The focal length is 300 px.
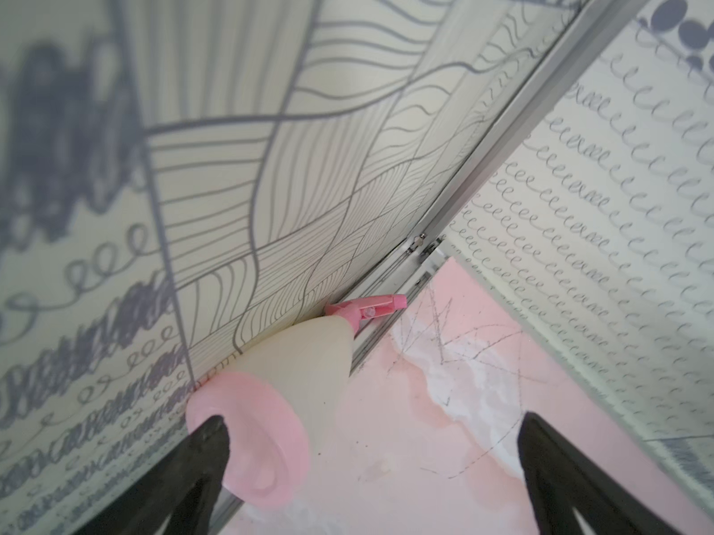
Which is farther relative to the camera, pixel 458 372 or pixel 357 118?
pixel 458 372

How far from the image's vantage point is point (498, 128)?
0.295 m

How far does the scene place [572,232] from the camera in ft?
1.063

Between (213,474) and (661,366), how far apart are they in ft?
1.522

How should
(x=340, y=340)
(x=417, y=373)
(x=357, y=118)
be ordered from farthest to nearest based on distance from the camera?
1. (x=417, y=373)
2. (x=340, y=340)
3. (x=357, y=118)

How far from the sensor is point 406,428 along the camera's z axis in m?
0.270

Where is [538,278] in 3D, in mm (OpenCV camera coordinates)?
(235, 13, 376)

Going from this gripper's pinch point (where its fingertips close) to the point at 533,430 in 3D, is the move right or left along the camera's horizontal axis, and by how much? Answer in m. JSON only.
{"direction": "right", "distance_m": 0.046}

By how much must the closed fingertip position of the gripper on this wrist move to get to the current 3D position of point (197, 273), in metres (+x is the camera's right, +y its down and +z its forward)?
(-0.056, -0.047, 0.003)

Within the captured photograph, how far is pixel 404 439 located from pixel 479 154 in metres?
0.279

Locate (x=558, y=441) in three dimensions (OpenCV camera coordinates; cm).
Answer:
(5.2, 4.2, 7.6)

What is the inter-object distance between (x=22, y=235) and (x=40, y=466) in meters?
0.108

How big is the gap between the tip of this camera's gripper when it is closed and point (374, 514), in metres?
0.185

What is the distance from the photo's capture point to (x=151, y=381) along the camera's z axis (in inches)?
5.24

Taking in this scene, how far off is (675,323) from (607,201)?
0.147m

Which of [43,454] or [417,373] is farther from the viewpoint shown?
[417,373]

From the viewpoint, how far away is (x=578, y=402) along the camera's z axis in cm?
35.7

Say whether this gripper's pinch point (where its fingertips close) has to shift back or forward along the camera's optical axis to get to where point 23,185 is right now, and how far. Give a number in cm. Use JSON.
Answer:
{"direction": "back", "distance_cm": 4.7}

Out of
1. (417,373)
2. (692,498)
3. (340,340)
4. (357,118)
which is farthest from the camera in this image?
(692,498)

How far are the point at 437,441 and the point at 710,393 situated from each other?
0.317m

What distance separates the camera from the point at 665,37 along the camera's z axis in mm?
216

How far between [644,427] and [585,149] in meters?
0.356

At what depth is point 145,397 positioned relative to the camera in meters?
0.141

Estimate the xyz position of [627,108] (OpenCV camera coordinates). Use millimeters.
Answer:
(238, -131, 248)

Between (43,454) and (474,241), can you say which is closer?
(43,454)

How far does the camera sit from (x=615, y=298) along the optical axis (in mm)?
328

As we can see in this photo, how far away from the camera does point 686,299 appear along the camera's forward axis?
0.936 feet
